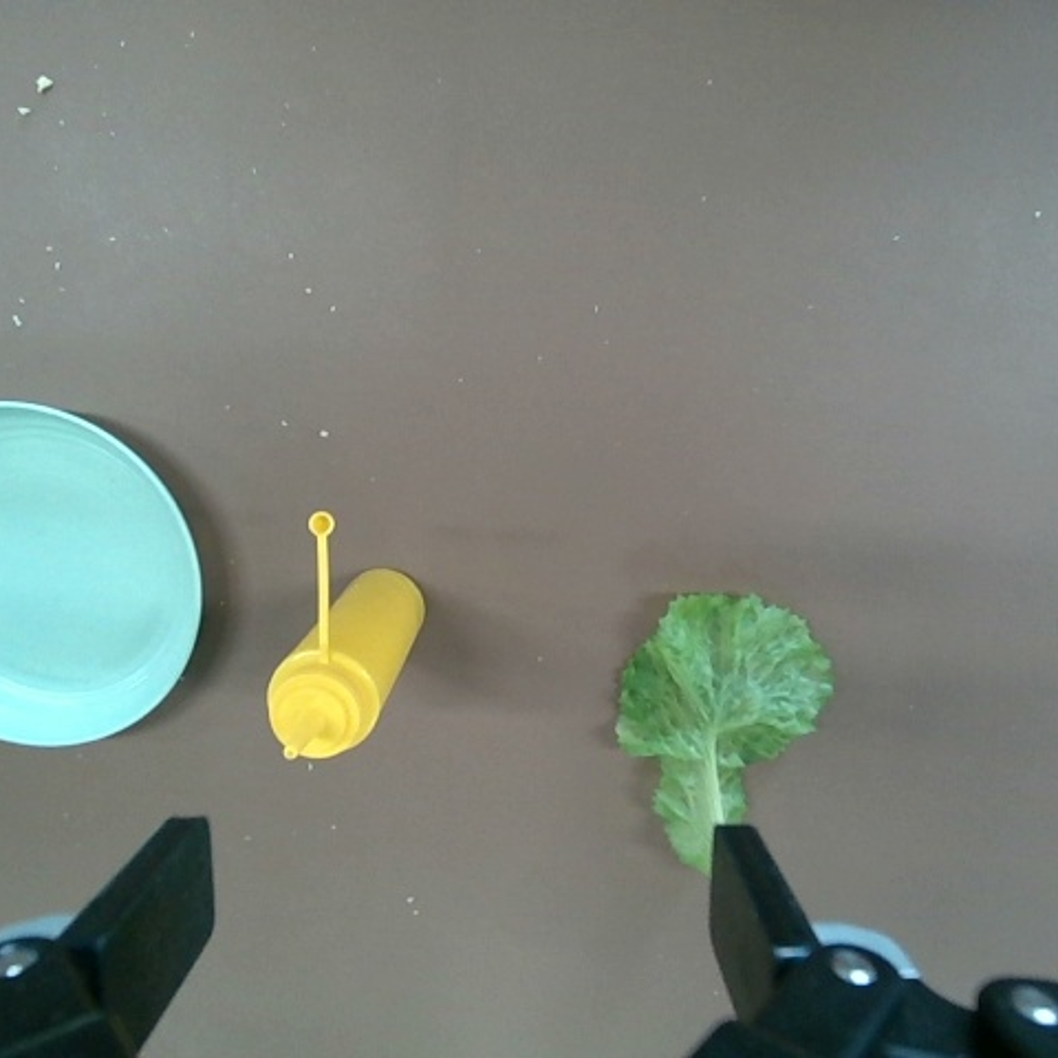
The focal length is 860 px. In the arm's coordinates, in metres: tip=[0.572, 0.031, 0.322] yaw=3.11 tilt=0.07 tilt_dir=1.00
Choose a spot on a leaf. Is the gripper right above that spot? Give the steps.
Leaf: at (719, 702)
Spot straight below the gripper: (522, 535)
Gap right in the image ≈ 0.109 m
Gap up in the image ≈ -0.093 m
Image right, in the arm's axes = (cos(yaw), sin(yaw)) = (cos(3.11), sin(3.11)) = (-1.000, 0.032)
Image up, in the arm's axes = (-sin(yaw), cos(yaw)) = (-0.032, -1.000)
Move = gap right × image right + gap up × image up = 0.109 × (-1.000, 0.032) + (-0.093) × (-0.032, -1.000) = (-0.106, 0.096) m
New position = tip + move = (0.572, 0.031) + (-0.106, 0.096) = (0.466, 0.127) m
Length of the move = √((-0.106)² + 0.096²) = 0.143 m
Lined up (within 0.02 m)? 0.143 ≥ 0.02, so no
